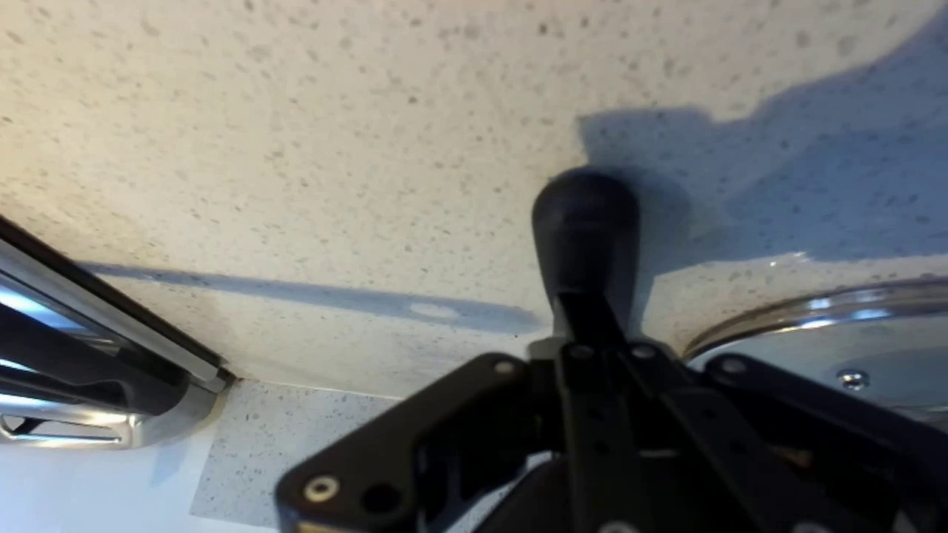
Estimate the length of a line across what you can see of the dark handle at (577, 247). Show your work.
Physical size ≈ 2.9 cm
Opposite edges: (536, 245), (637, 252)
Size in pixels = √((637 - 536)² + (252 - 245)²) = 101 px
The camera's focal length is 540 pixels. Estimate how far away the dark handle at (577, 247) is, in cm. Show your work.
Distance = focal length · physical size / size in pixels = 540 · 2.9 / 101 = 15.5 cm
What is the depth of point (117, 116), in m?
0.15
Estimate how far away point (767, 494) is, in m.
0.07
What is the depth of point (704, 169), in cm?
13.4
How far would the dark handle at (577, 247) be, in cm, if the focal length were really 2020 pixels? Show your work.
Distance = focal length · physical size / size in pixels = 2020 · 2.9 / 101 = 58.0 cm
